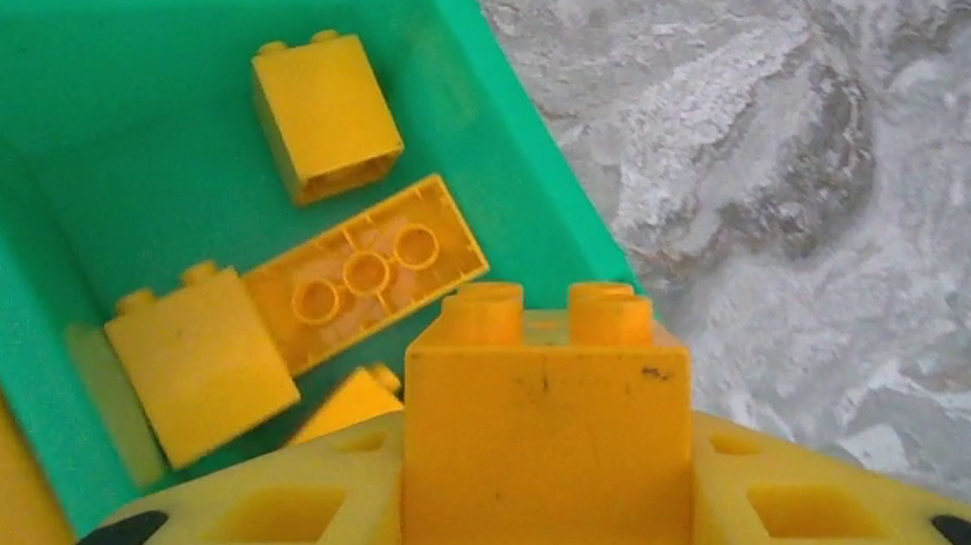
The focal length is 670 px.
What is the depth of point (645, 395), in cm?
7.2
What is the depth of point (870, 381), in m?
0.28
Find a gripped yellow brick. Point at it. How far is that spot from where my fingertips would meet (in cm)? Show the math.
Where the fingertips would meet: at (546, 449), depth ~ 9.3 cm
Gripped yellow brick: at (544, 453), depth ~ 7.1 cm
Forward = object depth - fingertip depth = 7.1 - 9.3 = -2.2 cm
Right of the fingertips ~ 0.0 cm
Down from the fingertips ~ -0.8 cm
Total distance = sqrt(forward**2 + right**2 + down**2) = sqrt((-2.2)**2 + 0.0**2 + (-0.8)**2) = 2.3 cm
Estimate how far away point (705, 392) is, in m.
0.25
